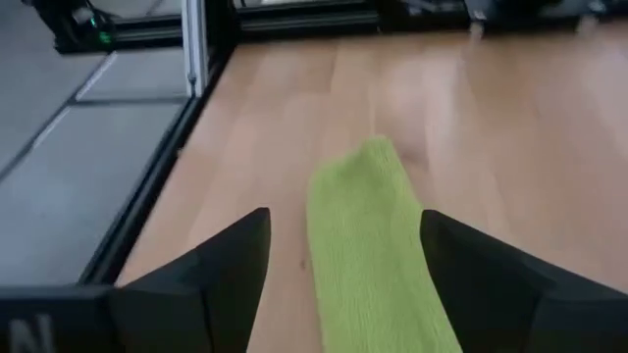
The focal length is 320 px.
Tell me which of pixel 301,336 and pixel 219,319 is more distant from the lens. Pixel 301,336.
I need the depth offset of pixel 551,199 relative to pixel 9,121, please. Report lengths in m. Approx. -1.478 m.
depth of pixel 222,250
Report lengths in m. Approx. 0.077 m.
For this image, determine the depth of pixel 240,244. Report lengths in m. Approx. 0.082 m.
